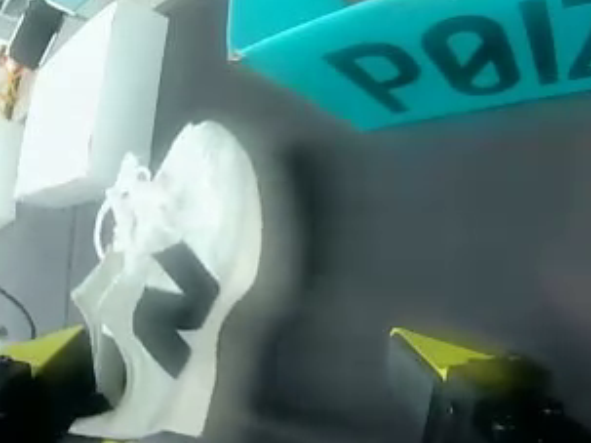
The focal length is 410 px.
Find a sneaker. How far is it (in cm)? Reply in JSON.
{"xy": [182, 254], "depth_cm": 31.1}
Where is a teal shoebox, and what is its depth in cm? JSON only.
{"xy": [533, 26], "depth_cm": 16.5}
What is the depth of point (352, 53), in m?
0.23
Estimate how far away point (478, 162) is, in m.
0.27
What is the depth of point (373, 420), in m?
0.29
